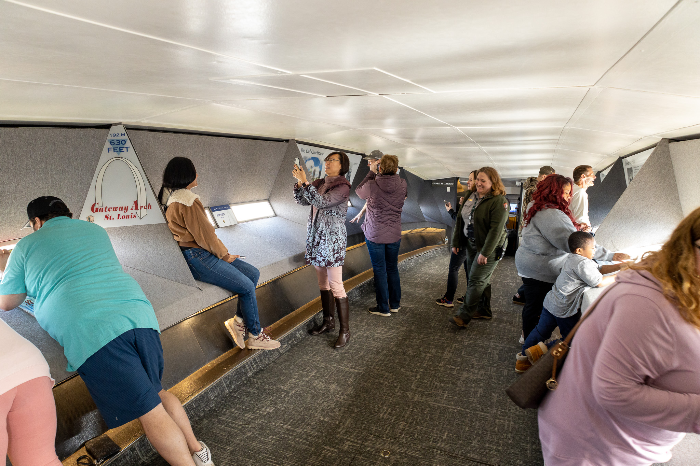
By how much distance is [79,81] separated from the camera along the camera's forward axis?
1945 mm

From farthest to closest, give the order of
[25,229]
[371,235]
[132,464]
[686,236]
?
1. [371,235]
2. [25,229]
3. [132,464]
4. [686,236]

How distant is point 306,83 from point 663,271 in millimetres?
2054

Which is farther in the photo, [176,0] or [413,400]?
[413,400]

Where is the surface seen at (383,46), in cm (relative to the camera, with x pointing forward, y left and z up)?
(167, -15, 83)

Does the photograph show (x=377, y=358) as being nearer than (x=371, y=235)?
Yes

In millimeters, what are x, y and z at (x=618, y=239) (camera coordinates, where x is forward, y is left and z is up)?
(4426, -3181, -81)

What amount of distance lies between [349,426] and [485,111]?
2.65m

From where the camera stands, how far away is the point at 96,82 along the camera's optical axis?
1.99m

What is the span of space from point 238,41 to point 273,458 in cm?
228

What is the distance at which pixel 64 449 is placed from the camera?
2086 millimetres

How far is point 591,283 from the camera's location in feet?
8.75

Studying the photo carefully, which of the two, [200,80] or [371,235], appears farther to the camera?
[371,235]

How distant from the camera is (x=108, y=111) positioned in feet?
8.93

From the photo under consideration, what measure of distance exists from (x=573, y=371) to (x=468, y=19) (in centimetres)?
132

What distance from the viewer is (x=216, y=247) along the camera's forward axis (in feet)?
10.5

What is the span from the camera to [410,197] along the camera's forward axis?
10398mm

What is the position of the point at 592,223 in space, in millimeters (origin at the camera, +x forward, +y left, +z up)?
(5723, -3710, 146)

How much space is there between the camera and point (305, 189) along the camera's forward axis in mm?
3455

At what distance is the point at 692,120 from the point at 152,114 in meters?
4.09

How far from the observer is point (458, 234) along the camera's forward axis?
14.3 feet

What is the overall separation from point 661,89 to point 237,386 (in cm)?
343

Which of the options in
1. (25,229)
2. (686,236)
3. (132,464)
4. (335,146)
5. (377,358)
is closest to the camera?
(686,236)
